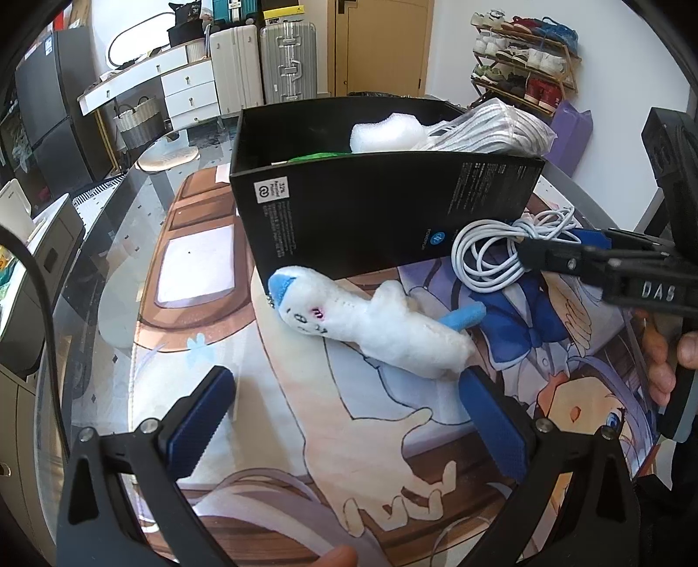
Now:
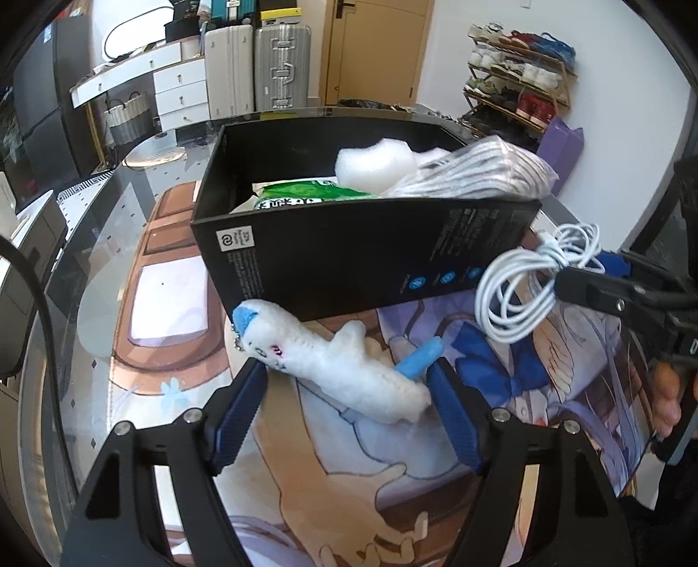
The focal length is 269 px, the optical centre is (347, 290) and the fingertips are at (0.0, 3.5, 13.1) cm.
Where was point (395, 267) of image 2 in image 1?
[416, 222]
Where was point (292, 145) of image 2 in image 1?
[310, 125]
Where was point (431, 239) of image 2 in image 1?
[447, 193]
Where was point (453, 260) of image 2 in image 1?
[469, 215]
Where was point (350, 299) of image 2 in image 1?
[376, 256]
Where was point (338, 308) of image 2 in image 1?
[363, 266]
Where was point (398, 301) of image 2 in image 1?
[417, 256]
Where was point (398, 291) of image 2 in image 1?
[420, 247]
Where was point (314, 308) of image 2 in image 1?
[343, 266]
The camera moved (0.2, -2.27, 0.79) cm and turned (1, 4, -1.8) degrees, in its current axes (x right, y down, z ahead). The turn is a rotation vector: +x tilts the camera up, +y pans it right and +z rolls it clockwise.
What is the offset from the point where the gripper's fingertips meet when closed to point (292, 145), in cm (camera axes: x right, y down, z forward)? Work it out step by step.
Match in image 1: (310, 125)
Lens distortion: too large to triangulate
Depth ≈ 16.5 cm
Right of the camera ≈ -3.9 cm
Down from the camera ≈ -10.1 cm
From the fingertips = (right, down, depth) - fingertips = (-3.9, -10.1, 16.5) - (0.0, 3.5, 13.1) = (-3.9, -13.6, 3.4) cm
Between the fingers? no
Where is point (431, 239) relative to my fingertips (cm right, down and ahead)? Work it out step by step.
Match in image 1: (447, 193)
Lens distortion: too large to triangulate
Depth ≈ 11.6 cm
Right of the camera ≈ 3.8 cm
Down from the camera ≈ -2.3 cm
From the fingertips = (right, down, depth) - fingertips = (3.8, -2.3, 11.6) - (0.0, 3.5, 13.1) = (3.8, -5.8, -1.5) cm
Between the fingers? no
